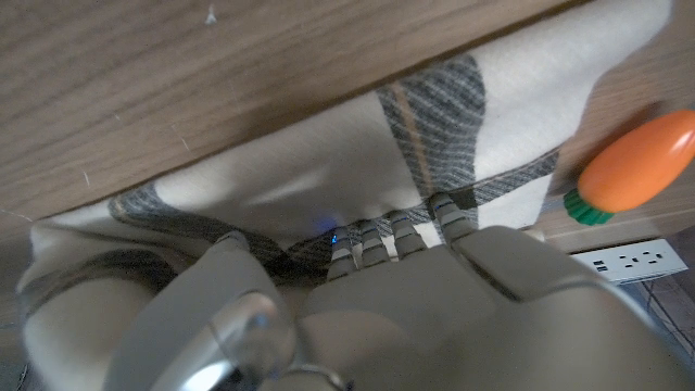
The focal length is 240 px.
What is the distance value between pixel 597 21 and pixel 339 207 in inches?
4.55

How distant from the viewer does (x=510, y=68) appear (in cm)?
9.0

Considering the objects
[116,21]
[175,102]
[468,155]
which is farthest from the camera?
[468,155]

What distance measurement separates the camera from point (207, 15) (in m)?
0.07

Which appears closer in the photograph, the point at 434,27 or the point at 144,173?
the point at 434,27

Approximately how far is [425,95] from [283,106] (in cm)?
5.7

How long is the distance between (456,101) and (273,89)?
0.07m

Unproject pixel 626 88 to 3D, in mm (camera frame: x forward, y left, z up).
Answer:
(111, -131, 48)

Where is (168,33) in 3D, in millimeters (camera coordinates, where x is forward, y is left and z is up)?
(74, 53, 47)

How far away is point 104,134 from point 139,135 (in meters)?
0.01

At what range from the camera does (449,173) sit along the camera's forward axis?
118 millimetres

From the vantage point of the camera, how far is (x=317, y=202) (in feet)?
0.40

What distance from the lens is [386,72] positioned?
0.09 meters

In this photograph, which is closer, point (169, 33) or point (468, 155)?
point (169, 33)

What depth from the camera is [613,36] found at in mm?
85

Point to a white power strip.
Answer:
[636,261]

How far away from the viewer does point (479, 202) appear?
0.478 feet

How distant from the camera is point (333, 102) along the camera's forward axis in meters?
0.10
